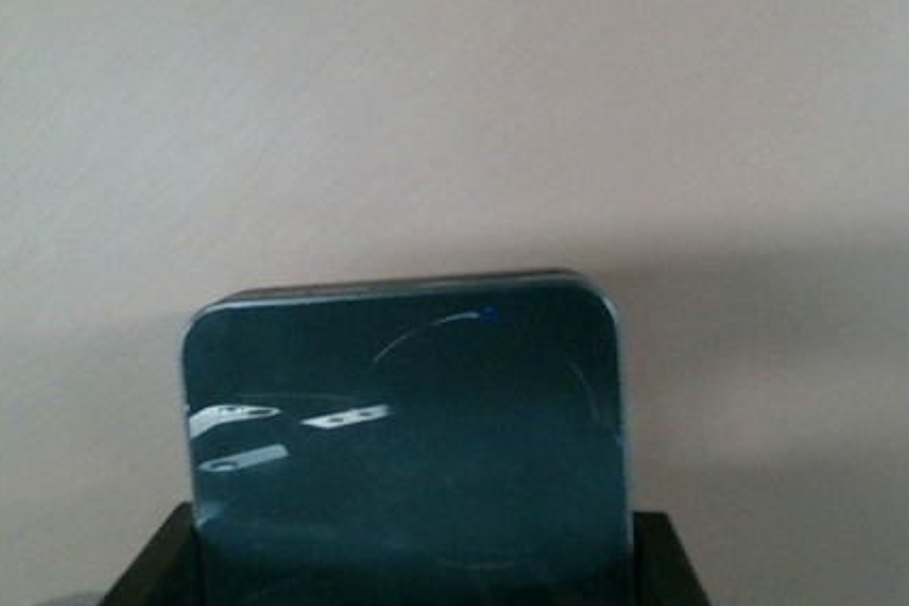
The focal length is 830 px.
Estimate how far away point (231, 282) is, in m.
0.193
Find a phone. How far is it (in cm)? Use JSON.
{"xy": [406, 440], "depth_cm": 13.7}
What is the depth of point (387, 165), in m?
0.191
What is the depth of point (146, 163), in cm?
19.2
